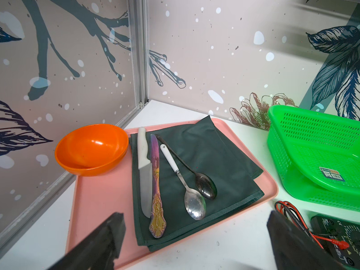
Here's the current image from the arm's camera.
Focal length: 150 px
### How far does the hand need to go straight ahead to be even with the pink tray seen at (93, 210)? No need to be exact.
0.10 metres

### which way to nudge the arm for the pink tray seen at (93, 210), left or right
left

